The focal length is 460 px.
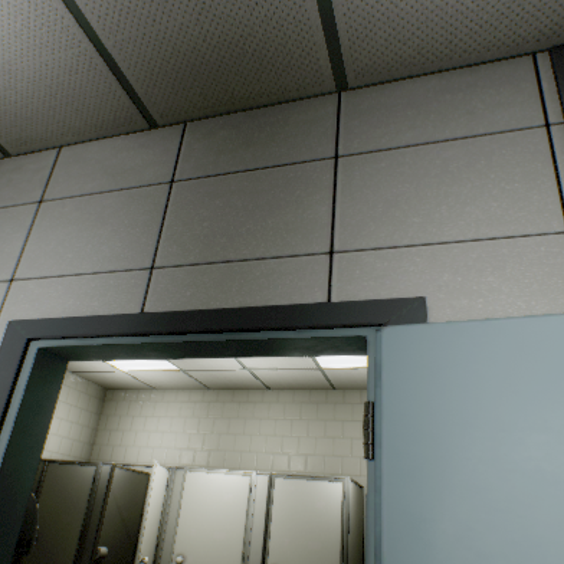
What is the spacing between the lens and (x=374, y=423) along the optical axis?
1.43 m

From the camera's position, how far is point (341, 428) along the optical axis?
6375 millimetres

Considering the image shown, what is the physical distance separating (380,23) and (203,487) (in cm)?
495

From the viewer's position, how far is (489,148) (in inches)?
72.7

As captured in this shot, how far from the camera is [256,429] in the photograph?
6.72 meters

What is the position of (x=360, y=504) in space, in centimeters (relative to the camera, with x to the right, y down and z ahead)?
(97, 278, 553)

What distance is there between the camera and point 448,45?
1993 millimetres

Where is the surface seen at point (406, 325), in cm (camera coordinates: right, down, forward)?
(40, 15, 148)

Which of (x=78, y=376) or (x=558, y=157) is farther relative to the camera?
(x=78, y=376)

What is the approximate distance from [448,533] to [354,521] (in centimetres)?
445

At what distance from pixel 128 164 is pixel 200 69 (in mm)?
626

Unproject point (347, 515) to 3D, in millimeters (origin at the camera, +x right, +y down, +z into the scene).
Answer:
(698, 2503, 4729)

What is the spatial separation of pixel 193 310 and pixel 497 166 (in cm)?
130

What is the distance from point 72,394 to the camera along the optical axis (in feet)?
23.2

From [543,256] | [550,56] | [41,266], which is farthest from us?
[41,266]

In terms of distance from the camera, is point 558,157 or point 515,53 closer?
point 558,157

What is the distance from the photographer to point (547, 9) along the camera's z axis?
184cm

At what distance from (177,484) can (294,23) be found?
5.13 meters

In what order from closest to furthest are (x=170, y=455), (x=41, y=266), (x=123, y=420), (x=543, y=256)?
(x=543, y=256) → (x=41, y=266) → (x=170, y=455) → (x=123, y=420)

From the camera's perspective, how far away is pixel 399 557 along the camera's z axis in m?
1.17

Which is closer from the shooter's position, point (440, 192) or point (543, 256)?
point (543, 256)

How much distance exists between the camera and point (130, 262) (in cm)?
213

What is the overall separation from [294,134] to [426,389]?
136 centimetres
